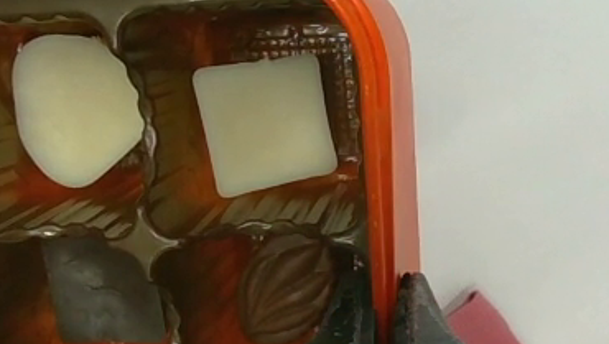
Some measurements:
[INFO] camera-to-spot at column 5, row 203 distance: 15.8 cm.
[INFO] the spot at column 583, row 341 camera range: 40.2 cm.
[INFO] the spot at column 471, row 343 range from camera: 36.2 cm.
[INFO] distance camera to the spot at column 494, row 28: 36.9 cm.
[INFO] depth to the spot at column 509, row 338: 37.1 cm.
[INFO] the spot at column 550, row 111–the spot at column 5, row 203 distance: 30.4 cm.
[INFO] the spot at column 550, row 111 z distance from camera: 38.5 cm.
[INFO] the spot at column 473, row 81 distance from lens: 36.5 cm.
